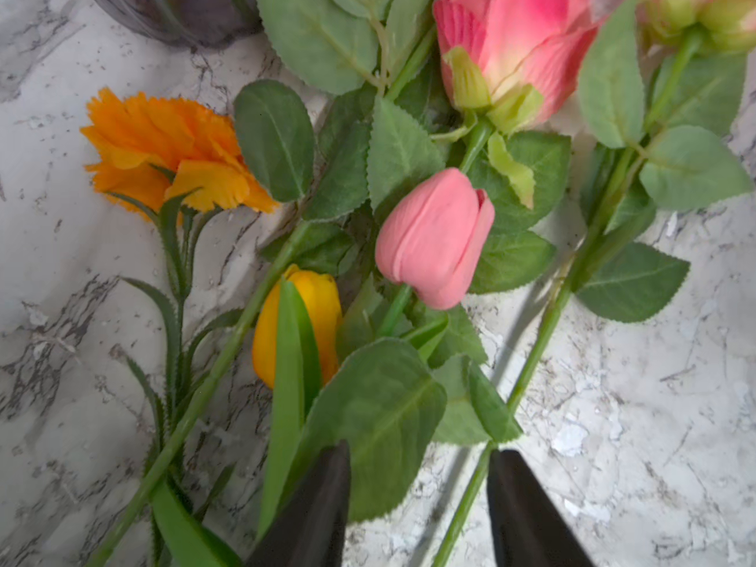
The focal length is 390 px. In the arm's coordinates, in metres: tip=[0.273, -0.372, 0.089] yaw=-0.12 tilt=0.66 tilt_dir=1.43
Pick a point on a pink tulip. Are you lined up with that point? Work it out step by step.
Pink tulip: at (433, 235)
Spot straight below the gripper: (417, 450)
Offset right in the picture ≈ 0.006 m
Offset up in the picture ≈ 0.059 m
Picture right, in the arm's axes = (cos(yaw), sin(yaw)) = (cos(-0.12), sin(-0.12)) = (0.993, -0.120)
Picture up, in the arm's axes = (-sin(yaw), cos(yaw)) = (0.120, 0.993)
Move = offset right × picture right + offset up × picture up = 0.006 × (0.993, -0.120) + 0.059 × (0.120, 0.993) = (0.013, 0.058) m
Goal = tip + move = (0.273, -0.372) + (0.013, 0.058) = (0.286, -0.314) m
Length of the move = √(0.013² + 0.058²) = 0.059 m
Lined up (within 0.02 m)? 0.059 ≥ 0.02, so no
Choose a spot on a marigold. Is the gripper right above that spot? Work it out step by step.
Marigold: at (151, 136)
Spot straight below the gripper: (417, 450)
Offset right in the picture ≈ -0.096 m
Offset up in the picture ≈ 0.096 m
Picture right, in the arm's axes = (cos(yaw), sin(yaw)) = (cos(-0.12), sin(-0.12)) = (0.993, -0.120)
Picture up, in the arm's axes = (-sin(yaw), cos(yaw)) = (0.120, 0.993)
Move = offset right × picture right + offset up × picture up = -0.096 × (0.993, -0.120) + 0.096 × (0.120, 0.993) = (-0.084, 0.107) m
Goal = tip + move = (0.273, -0.372) + (-0.084, 0.107) = (0.189, -0.265) m
Length of the move = √((-0.084)² + 0.107²) = 0.136 m
Lined up (within 0.02 m)? 0.136 ≥ 0.02, so no
